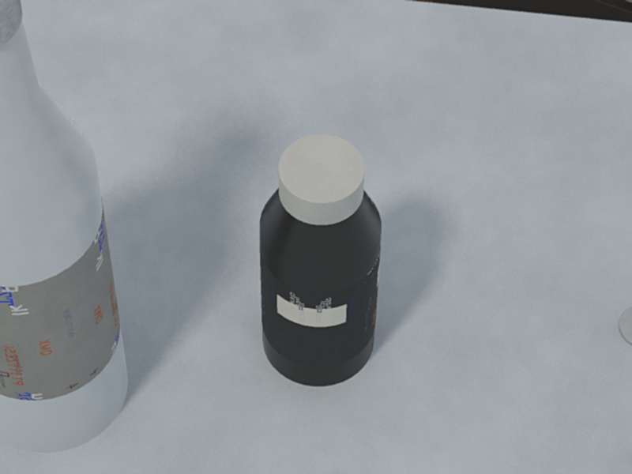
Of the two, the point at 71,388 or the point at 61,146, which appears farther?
the point at 71,388

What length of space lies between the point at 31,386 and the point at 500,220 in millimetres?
217

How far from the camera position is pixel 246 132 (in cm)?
78.5

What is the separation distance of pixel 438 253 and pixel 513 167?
5.6 centimetres

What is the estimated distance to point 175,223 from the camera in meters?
0.757

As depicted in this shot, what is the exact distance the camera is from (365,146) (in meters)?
0.782

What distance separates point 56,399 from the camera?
2.180 feet

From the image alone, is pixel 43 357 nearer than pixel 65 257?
No

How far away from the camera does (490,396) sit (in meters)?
0.711

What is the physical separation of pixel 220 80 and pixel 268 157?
0.048 metres

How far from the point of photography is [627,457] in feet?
2.285

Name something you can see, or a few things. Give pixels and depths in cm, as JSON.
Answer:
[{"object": "bottle", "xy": [319, 264], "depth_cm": 64.7}]

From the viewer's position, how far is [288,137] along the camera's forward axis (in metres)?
0.784

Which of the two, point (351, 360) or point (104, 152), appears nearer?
point (351, 360)

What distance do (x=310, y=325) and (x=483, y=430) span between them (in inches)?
3.26

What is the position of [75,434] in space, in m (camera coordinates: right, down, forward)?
(-0.091, 0.075, 0.689)

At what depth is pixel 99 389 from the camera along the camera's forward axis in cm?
67.7

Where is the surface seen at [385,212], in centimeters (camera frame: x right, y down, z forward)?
(2.9, -1.0, 76.2)
